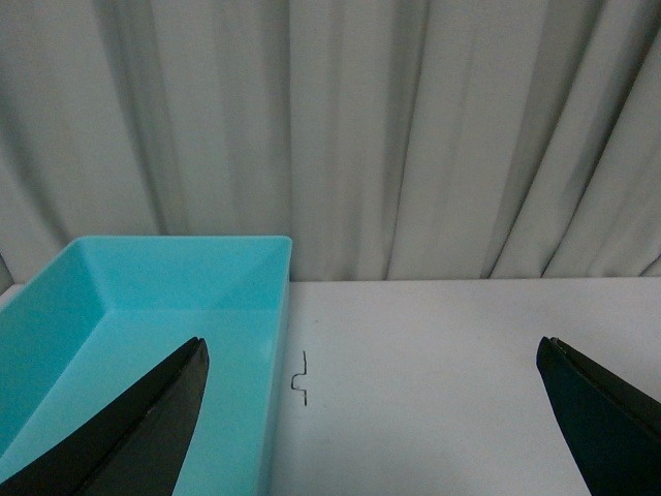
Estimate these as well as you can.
What's the depth of the spot at pixel column 193, row 27 in this frame (millimeters)? Number only.
=> 371
What's the depth of the spot at pixel column 102, row 336 in this frame (millimeters)? Number only.
=> 457
What's the depth of the spot at pixel column 459, row 107 in this frame (millimeters)? Number only.
=> 416
What's the depth of the spot at pixel column 117, row 271 in this frame (millimeters)? Number only.
=> 464
